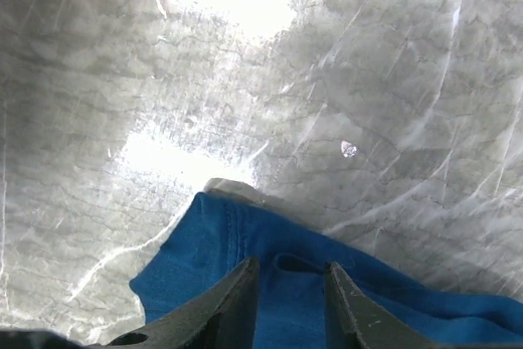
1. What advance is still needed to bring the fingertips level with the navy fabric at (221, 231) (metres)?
0.021 m
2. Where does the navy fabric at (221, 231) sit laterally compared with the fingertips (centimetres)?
3.0 cm left
